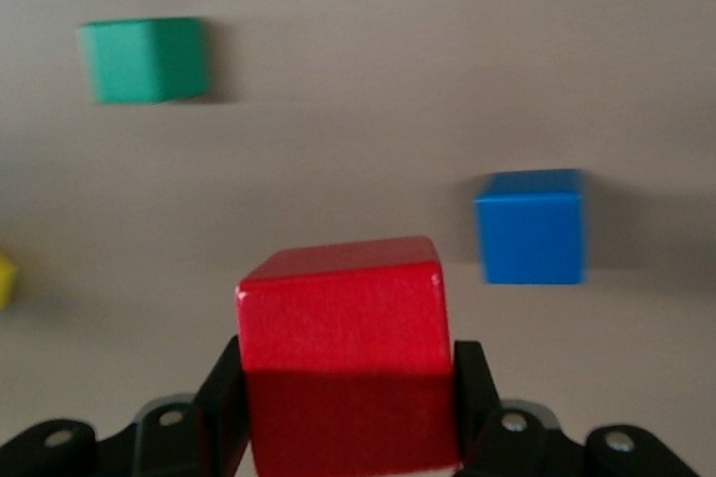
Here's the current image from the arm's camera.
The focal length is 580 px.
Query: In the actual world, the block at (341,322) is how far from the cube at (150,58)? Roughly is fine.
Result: I get 26 centimeters.
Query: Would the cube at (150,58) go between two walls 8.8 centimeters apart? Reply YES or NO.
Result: YES
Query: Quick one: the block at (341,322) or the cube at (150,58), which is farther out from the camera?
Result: The cube is further.
